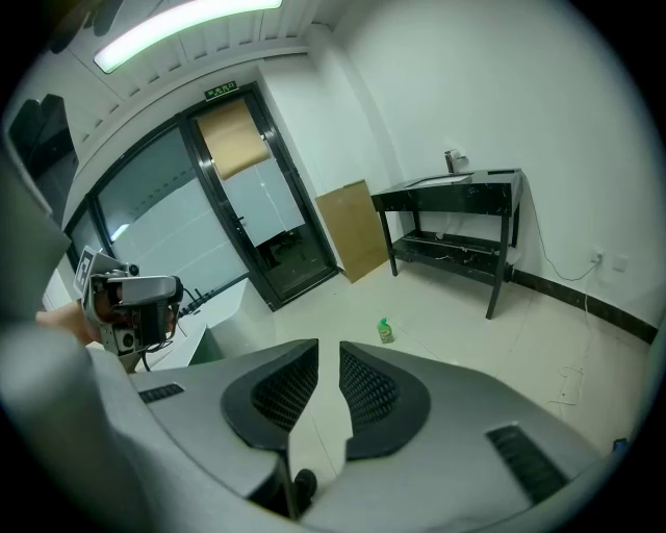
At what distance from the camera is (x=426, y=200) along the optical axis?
2.572 feet

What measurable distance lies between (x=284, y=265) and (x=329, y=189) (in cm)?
99.9

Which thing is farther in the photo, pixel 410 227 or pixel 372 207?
pixel 372 207

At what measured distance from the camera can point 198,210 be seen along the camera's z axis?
130.4 centimetres

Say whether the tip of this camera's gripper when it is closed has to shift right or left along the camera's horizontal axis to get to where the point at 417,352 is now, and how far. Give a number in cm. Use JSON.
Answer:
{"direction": "right", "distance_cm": 54.6}

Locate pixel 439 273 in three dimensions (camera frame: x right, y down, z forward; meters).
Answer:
(1.028, 0.069, 1.290)

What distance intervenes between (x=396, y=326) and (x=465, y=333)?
46.3 cm

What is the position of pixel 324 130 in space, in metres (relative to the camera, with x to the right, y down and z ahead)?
(-0.051, -1.308, 1.243)

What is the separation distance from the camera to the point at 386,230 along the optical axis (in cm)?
131.3

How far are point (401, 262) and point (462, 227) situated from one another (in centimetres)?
76.0

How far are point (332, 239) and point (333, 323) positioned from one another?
2.601 feet

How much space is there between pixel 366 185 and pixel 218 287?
78.82 inches

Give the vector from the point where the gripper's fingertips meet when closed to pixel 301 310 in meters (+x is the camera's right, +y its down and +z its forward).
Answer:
(-0.303, 0.441, 1.570)

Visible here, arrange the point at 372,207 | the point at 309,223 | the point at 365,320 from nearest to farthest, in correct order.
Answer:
the point at 365,320 → the point at 372,207 → the point at 309,223

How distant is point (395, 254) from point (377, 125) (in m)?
1.197

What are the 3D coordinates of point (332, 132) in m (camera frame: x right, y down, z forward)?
(0.030, -1.312, 1.275)

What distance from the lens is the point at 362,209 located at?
62.72 inches

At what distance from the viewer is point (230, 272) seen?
5.228 feet

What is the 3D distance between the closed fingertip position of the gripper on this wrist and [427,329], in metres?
1.110

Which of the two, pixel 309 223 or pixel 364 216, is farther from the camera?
pixel 309 223

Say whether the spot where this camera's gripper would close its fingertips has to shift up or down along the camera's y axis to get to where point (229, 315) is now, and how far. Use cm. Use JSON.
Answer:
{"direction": "down", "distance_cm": 29.9}

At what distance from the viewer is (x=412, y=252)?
1.154 m

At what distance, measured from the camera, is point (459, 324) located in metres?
0.821

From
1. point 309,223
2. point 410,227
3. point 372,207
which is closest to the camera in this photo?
point 410,227

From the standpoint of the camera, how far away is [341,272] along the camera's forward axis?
204.1 cm

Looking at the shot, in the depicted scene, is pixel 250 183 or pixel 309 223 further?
pixel 309 223

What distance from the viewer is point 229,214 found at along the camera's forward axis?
56.50 inches
